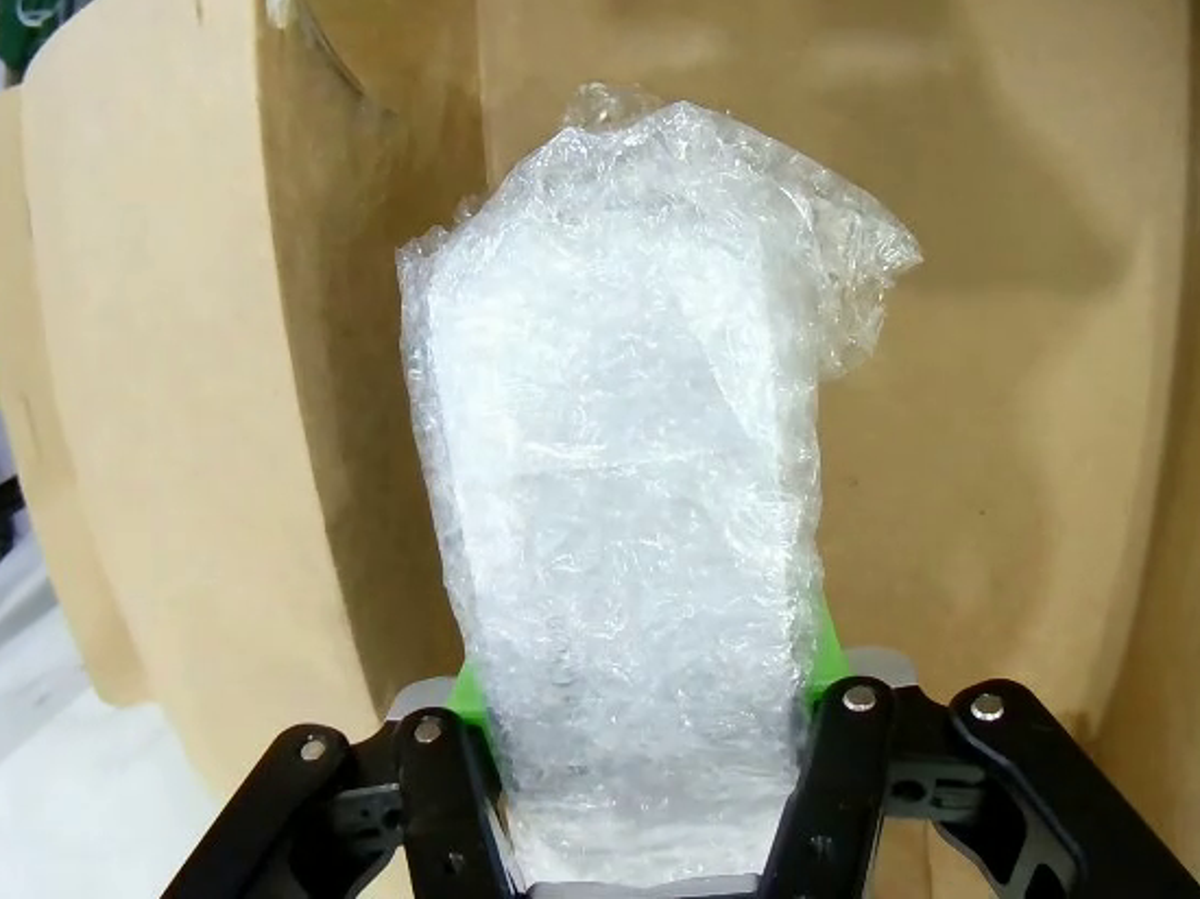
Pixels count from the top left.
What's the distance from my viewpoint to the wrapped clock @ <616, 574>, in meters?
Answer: about 0.102 meters
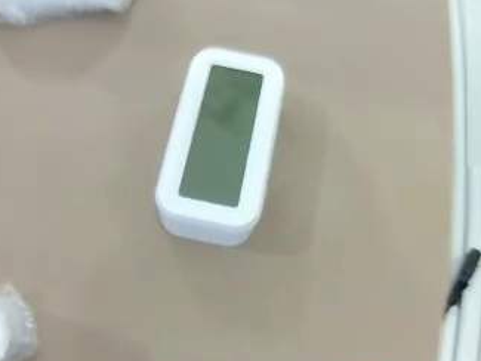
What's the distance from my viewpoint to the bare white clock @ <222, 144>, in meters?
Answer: about 0.360 meters
